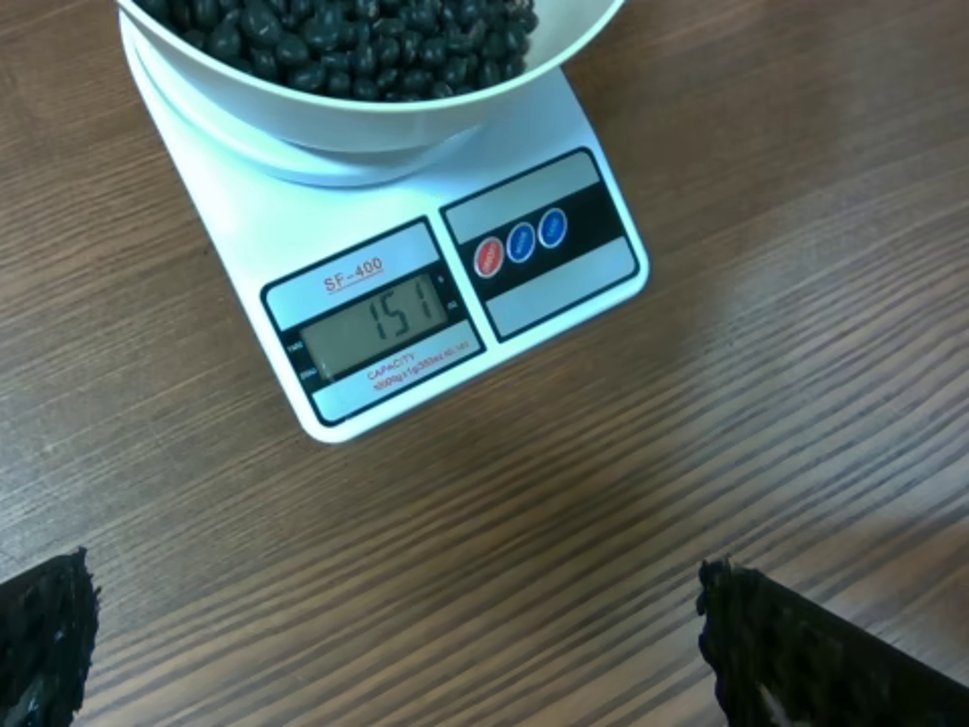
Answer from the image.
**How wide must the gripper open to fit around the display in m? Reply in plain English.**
Side to side, the width of the display is about 0.021 m.

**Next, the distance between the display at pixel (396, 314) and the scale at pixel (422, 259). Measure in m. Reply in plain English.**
Measured point to point, the display at pixel (396, 314) and the scale at pixel (422, 259) are 0.023 m apart.

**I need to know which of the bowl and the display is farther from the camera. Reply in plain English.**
Of the pair the bowl and the display, the one farther out is the display.

